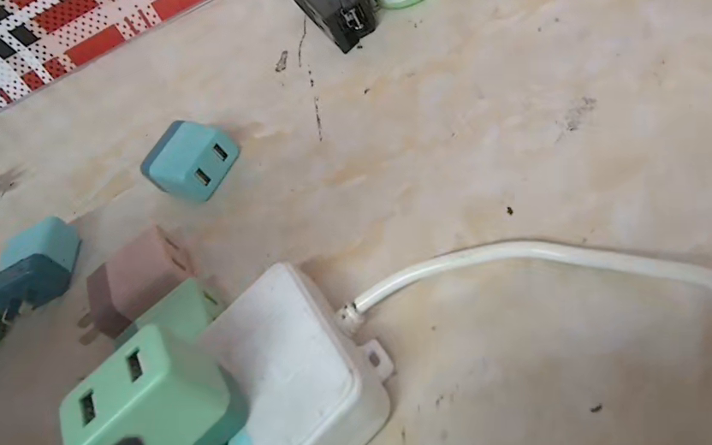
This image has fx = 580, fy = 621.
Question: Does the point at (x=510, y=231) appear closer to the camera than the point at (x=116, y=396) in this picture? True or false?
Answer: false

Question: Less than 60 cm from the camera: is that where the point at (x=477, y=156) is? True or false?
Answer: true

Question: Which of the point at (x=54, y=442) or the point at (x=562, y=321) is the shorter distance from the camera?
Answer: the point at (x=562, y=321)

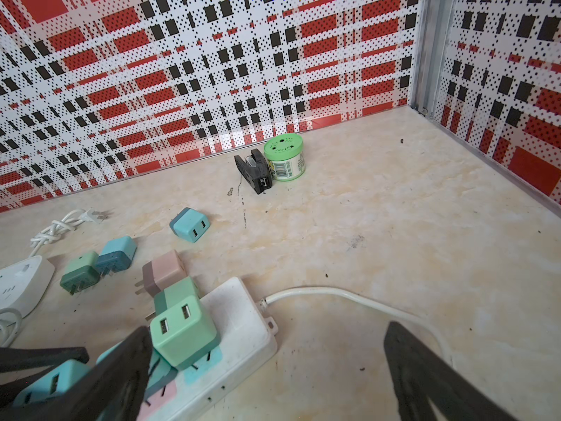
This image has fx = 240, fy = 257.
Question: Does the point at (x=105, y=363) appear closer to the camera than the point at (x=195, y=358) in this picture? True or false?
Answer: true

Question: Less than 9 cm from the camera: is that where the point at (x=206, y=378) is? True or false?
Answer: false

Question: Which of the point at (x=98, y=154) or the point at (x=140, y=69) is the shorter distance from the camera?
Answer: the point at (x=140, y=69)

